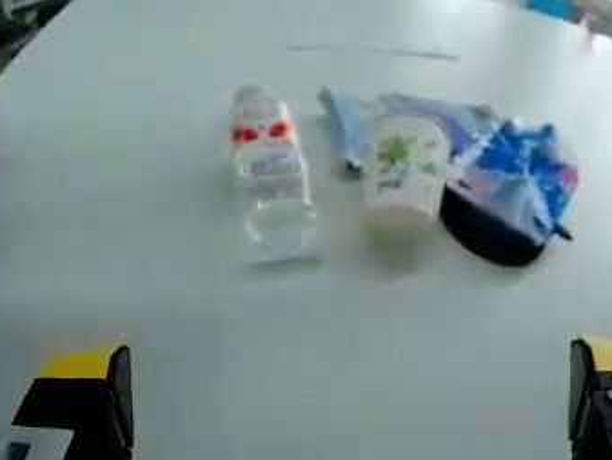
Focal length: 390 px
depth reading for the paper cup at 402,173: 24.9 cm
depth reading for the blue packet at 514,177: 25.3 cm
depth reading for pixel 320,375: 21.4 cm
depth reading for the big white table at 84,210: 27.3 cm
depth reading for pixel 158,179: 30.5 cm
depth reading for pixel 533,437: 18.7 cm
pixel 511,20 observed depth: 87.4 cm
